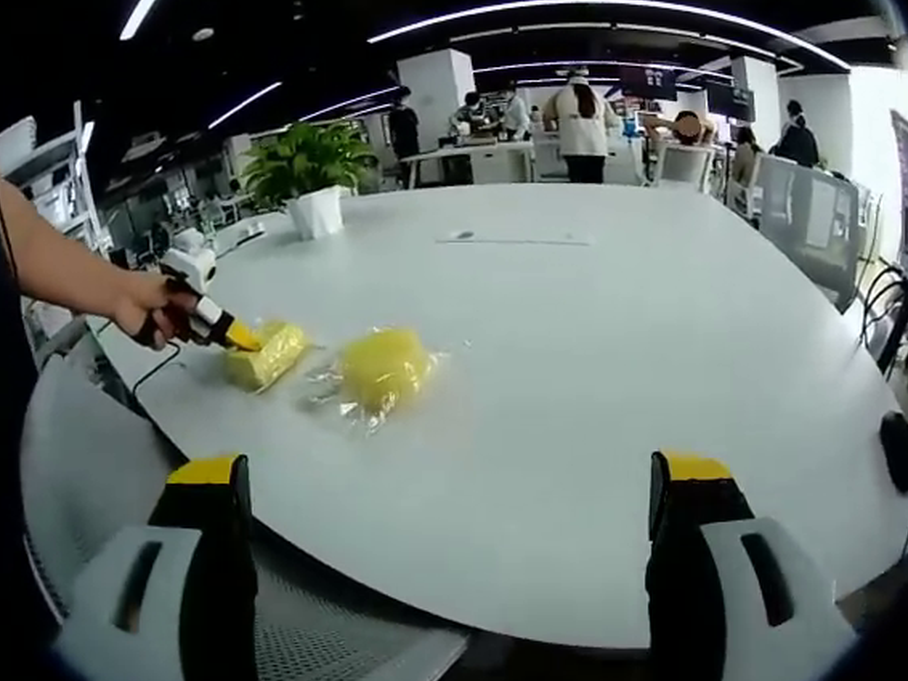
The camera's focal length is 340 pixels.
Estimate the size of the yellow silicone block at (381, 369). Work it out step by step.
Actual size ≈ 8.5 cm
Endpoints: (345, 393), (421, 344)
Size in pixels = sqrt((421 - 345)^2 + (393 - 344)^2) = 90 px
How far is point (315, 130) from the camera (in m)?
0.744
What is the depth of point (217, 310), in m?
0.338
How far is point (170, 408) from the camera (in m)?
0.314
